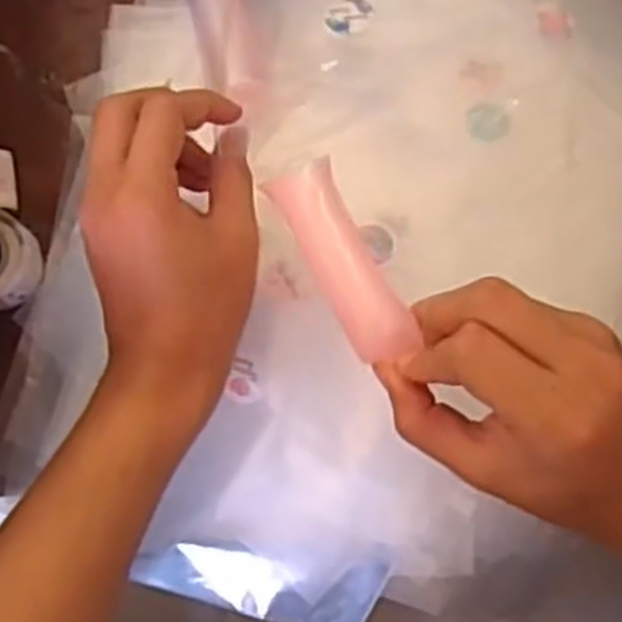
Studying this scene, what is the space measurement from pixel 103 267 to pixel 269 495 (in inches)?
5.46

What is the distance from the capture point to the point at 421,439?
372 millimetres

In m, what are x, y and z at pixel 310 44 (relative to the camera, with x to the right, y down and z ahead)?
(0.000, -0.134, 0.495)

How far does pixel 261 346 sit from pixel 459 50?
0.593 ft

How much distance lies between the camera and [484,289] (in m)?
0.345

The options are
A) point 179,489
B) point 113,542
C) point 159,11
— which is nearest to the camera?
point 113,542

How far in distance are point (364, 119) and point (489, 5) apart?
0.093 m

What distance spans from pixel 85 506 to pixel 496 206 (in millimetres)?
239

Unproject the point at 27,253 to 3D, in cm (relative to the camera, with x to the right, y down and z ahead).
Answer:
(-14.1, -2.9, 49.4)

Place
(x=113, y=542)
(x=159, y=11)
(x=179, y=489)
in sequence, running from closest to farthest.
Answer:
(x=113, y=542)
(x=179, y=489)
(x=159, y=11)

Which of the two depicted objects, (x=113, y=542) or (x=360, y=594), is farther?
(x=360, y=594)

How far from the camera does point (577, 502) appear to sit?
35.5cm

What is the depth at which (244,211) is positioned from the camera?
0.427 metres

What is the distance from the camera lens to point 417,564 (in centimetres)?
46.1

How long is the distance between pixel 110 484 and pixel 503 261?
0.706 ft

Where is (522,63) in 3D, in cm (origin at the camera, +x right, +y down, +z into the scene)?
(10.8, -12.6, 49.7)

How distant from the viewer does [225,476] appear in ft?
1.548

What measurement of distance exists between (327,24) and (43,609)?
302 mm

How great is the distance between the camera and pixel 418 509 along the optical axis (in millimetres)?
458

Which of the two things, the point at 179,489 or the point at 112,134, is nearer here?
the point at 112,134

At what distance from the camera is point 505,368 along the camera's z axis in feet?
1.093

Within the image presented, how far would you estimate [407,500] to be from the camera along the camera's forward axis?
1.506 ft
